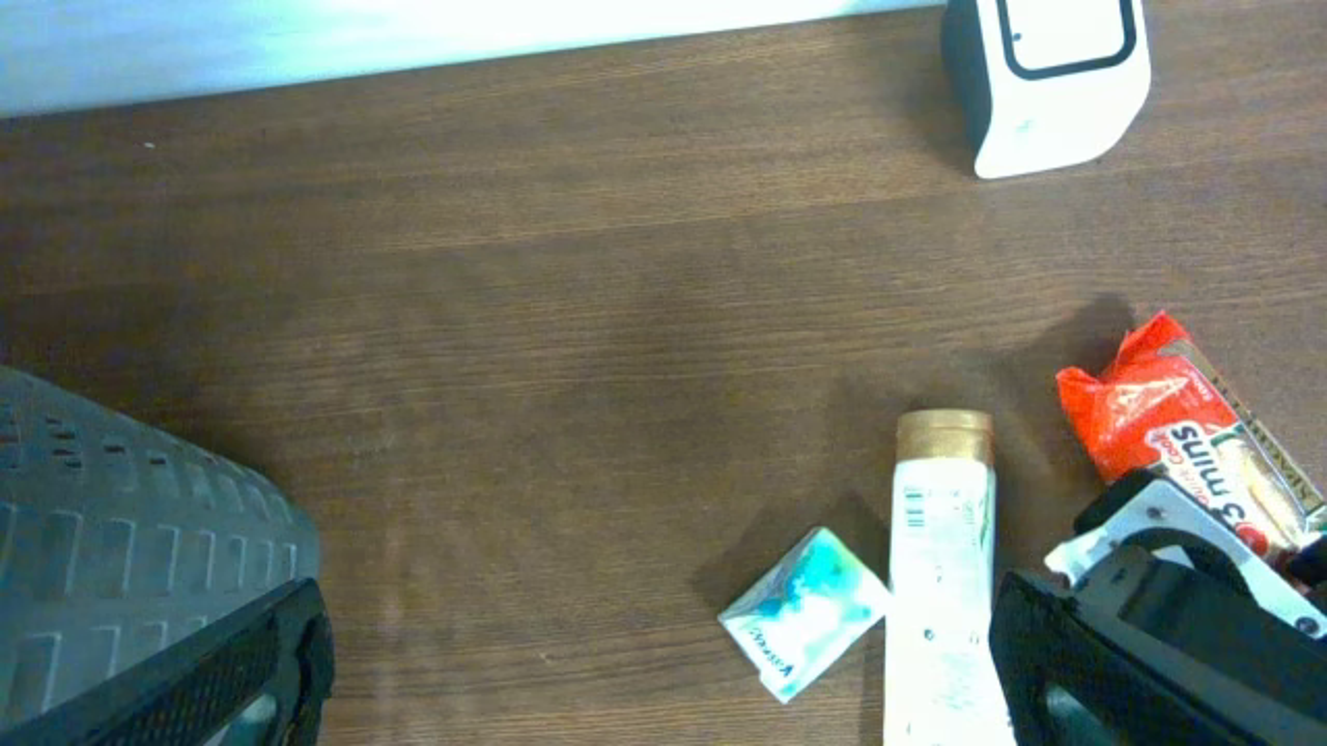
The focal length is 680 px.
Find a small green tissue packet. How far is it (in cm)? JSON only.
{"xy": [817, 599], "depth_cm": 33.4}
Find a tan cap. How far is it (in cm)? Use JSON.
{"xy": [942, 434], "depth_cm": 35.1}
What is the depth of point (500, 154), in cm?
46.2
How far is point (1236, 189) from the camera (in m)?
0.420
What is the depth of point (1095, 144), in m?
0.412
